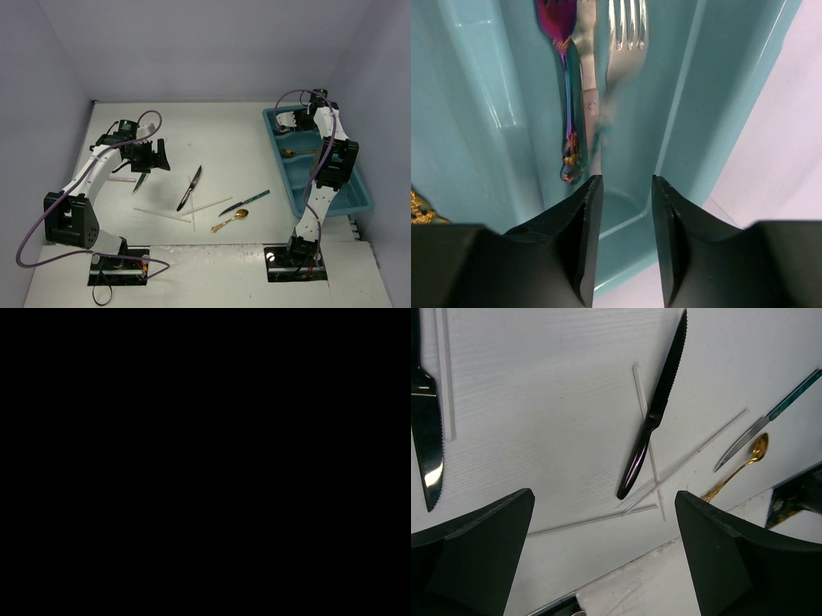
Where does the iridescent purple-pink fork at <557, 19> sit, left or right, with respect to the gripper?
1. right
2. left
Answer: 2.
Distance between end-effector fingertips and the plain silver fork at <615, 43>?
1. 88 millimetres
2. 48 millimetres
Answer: 1.
